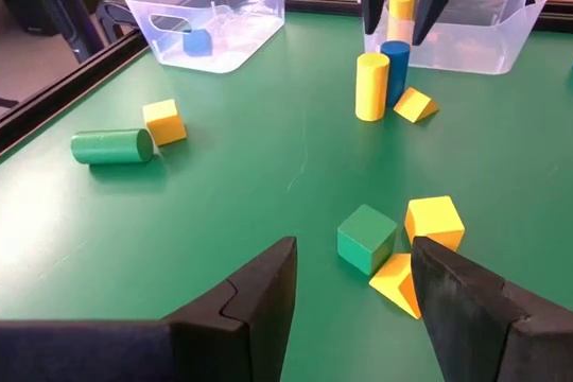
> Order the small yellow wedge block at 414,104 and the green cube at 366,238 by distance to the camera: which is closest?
The green cube.
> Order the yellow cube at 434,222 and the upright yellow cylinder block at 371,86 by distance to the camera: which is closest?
The yellow cube.
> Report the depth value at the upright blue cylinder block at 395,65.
335 mm.
